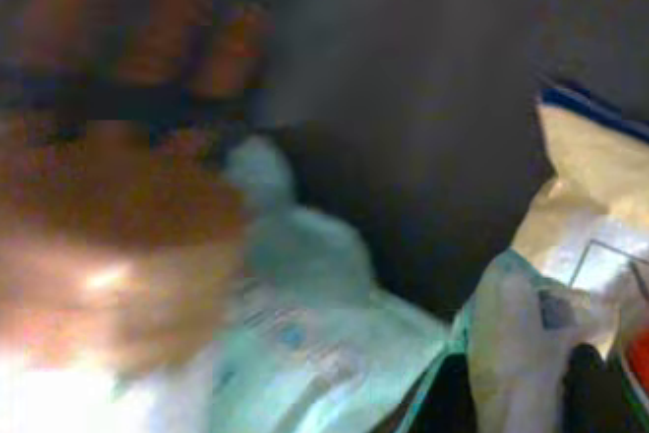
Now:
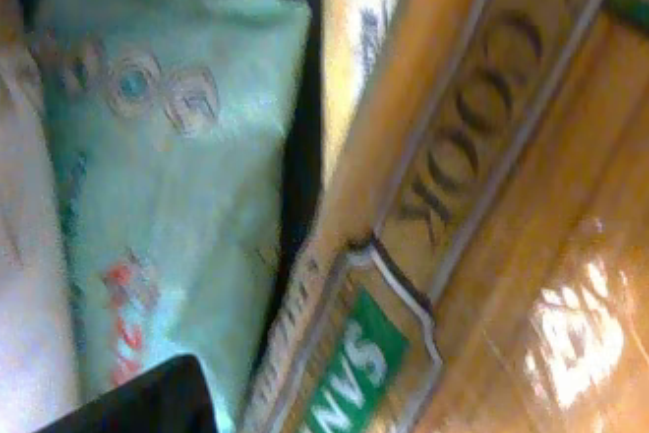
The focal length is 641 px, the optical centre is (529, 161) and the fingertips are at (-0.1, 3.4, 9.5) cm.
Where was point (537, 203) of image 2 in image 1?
out of view
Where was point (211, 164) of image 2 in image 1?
[337, 421]
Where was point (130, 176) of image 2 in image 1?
[265, 409]
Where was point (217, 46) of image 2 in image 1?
[372, 332]
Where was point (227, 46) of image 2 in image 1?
[379, 332]
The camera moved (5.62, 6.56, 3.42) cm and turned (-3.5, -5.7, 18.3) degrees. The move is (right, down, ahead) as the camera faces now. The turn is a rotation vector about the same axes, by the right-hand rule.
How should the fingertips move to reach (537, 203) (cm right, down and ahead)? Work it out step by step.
In image 1: out of view, so can't triangulate
Estimated depth ≈ 7.6 cm
Right of the camera = (x − centre x) × depth / focal length = (537 − 529) × 7.6 / 641 = 0.1 cm
Down from the camera = (y − centre y) × depth / focal length = (203 − 161) × 7.6 / 641 = 0.5 cm
Offset = (right, down, depth) − fingertips = (0.1, 0.5, 7.6) − (-0.1, 3.4, 9.5) = (0.2, -2.9, -1.9) cm
Is that point where the fingertips would close? no
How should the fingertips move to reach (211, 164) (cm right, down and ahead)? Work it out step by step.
In image 1: (337, 421)
Lens distortion: small
Corrected for the turn = (337, 421) rotated by (3.5, 5.7, -18.3) degrees = (488, 408)
Shift in x = 488 − 211 = 277 px
Pixels from centre = 488 − 529 = -41 px
Depth = (focal length × move right − pixels from centre × move ahead) / shift = (641 × 5.62 − (-41) × 3.42) / 277 = (3602.42 − (-140.22)) / 277 = 3742.64 / 277 = 13.5 cm
Right of the camera = (x − centre x) × depth / focal length = (211 − 529) × 13.5 / 641 = -6.7 cm
Down from the camera = (y − centre y) × depth / focal length = (164 − 161) × 13.5 / 641 = 0.1 cm
Offset = (right, down, depth) − fingertips = (-6.7, 0.1, 13.5) − (-0.1, 3.4, 9.5) = (-6.6, -3.3, 4.0) cm
Is that point where the fingertips would close? no
